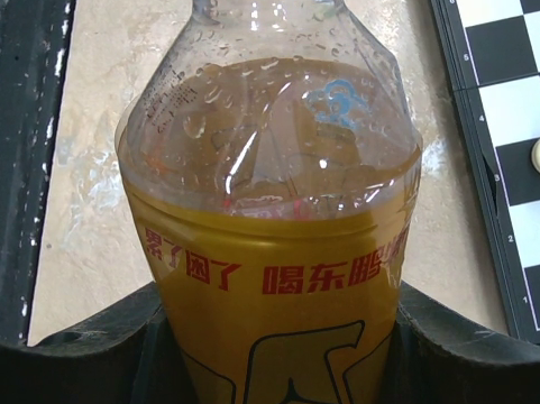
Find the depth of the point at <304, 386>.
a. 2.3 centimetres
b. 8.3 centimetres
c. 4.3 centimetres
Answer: b
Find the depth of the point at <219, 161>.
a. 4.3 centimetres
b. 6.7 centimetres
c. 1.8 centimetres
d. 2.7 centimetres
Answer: b
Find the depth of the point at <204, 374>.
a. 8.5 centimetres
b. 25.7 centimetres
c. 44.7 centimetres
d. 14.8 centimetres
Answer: a
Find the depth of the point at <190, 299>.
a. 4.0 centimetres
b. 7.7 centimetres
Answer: b
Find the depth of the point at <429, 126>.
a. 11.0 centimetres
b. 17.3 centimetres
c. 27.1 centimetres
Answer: c
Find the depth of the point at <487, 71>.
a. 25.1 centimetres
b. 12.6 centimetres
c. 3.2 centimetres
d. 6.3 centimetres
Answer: a
